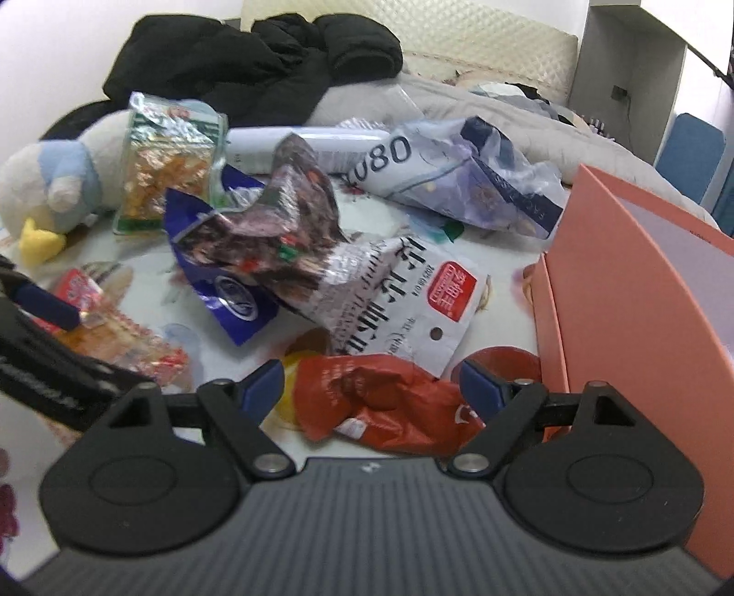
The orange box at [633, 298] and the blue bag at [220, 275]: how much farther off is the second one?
My estimate is 7.0 centimeters.

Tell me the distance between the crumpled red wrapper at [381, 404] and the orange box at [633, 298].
I'd say 12.9 centimeters.

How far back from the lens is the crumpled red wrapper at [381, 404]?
Estimated at 15.8 centimeters.

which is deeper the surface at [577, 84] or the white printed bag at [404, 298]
Farther: the surface at [577, 84]

